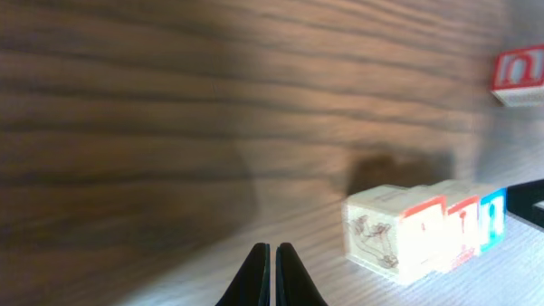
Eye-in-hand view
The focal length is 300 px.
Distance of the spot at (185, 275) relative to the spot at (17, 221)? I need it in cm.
5.0 centimetres
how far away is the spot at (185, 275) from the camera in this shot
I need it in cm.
It's about 10.0 centimetres away.
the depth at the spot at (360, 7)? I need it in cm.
13.6 centimetres from the camera.
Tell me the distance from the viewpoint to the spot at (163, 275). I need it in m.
It's about 0.096 metres away.
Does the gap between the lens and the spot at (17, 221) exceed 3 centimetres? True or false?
true
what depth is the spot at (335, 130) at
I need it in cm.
Approximately 13.2 centimetres.
